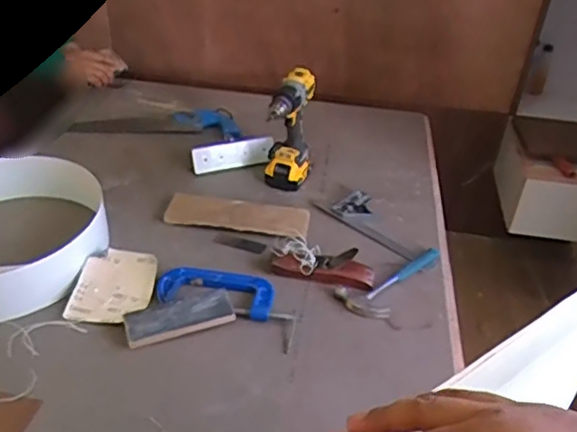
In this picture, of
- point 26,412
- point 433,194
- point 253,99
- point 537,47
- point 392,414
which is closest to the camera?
point 392,414

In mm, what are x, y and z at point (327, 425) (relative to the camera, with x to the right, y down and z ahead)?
(56, 298, 836)

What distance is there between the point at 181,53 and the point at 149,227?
3.170 feet

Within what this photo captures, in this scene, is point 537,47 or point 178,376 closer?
point 178,376

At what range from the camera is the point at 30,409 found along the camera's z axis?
2.741 ft

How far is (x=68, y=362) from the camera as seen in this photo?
89.9 centimetres

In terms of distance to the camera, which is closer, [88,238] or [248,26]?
[88,238]

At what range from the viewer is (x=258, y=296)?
3.377 feet

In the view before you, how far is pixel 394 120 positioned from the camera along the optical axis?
1.486 meters

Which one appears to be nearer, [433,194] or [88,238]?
[88,238]

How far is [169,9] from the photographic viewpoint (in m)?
1.908

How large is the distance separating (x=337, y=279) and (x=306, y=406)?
26.2cm

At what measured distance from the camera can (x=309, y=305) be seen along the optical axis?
3.363 feet

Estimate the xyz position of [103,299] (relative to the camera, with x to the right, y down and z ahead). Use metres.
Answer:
(-0.322, 0.145, 1.021)

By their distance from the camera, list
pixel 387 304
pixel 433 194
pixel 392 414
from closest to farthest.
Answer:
pixel 392 414
pixel 387 304
pixel 433 194

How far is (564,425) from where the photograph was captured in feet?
0.929

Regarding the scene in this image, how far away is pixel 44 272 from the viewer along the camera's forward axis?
1005 millimetres

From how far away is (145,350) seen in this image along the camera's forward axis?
915mm

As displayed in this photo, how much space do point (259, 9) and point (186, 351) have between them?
1321 mm

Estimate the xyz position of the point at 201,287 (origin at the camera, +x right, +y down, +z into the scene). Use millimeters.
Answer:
(-154, 126, 1037)

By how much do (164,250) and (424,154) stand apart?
0.670 meters

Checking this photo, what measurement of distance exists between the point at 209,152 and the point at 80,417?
68.5 cm

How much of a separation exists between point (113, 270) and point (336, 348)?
423mm
